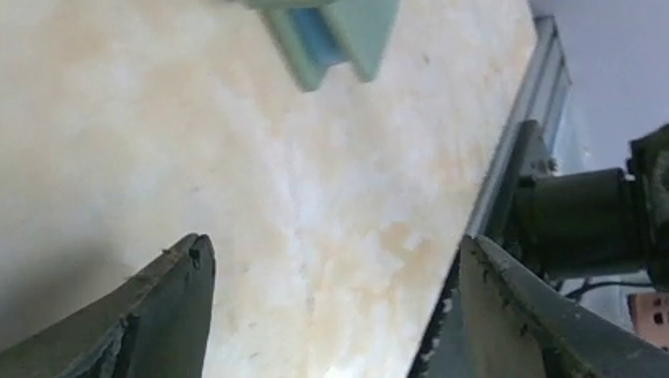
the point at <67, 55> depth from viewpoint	15 cm
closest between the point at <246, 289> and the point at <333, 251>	the point at <246, 289>
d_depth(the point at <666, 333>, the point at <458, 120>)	38 cm
